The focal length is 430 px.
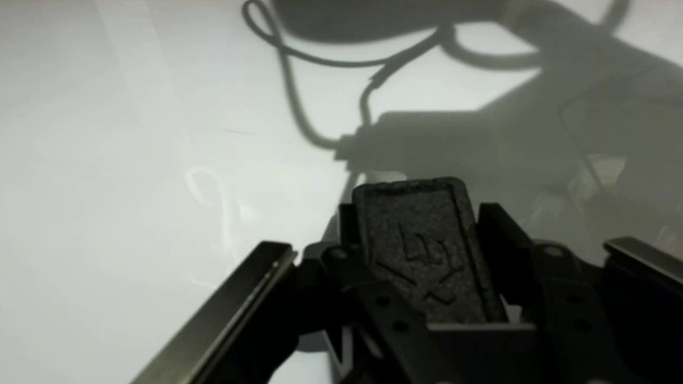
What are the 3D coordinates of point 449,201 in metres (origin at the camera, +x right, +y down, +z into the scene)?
(0.041, 0.004, 0.163)

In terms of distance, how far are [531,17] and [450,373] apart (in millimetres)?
462

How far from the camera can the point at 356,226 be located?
0.145 m

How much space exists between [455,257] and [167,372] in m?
0.098

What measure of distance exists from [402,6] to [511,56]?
14.4 cm

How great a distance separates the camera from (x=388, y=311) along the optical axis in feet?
0.299

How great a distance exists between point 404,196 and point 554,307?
0.254ft

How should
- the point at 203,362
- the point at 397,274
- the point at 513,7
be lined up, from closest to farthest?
the point at 203,362, the point at 397,274, the point at 513,7

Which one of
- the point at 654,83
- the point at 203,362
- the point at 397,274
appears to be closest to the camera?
the point at 203,362

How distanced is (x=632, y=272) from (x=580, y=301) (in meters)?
0.031

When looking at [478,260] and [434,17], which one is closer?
[478,260]

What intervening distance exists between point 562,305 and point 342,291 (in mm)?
49

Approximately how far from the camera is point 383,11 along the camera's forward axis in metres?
0.473

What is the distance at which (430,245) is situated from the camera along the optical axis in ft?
0.492

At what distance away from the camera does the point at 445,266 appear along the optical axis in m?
0.145

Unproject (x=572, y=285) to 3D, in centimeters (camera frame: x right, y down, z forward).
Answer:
(5.5, 2.2, 10.2)

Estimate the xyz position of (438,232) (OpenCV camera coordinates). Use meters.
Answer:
(0.035, 0.014, 0.154)

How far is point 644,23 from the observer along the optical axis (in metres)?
0.418

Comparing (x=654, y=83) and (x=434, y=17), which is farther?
(x=434, y=17)

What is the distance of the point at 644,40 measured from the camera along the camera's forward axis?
1.311ft

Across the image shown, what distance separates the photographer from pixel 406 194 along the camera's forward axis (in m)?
0.165

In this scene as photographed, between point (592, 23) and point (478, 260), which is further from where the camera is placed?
point (592, 23)

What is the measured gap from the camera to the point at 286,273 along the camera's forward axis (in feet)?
0.375
